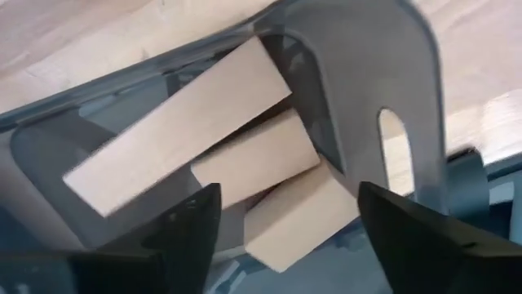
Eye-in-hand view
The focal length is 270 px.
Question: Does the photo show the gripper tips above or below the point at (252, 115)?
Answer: below

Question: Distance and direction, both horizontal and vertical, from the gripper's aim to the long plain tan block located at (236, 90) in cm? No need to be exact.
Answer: left 2; up 4

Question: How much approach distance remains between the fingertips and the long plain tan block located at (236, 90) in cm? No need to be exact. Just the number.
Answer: 3

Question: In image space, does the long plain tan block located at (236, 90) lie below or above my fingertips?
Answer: above

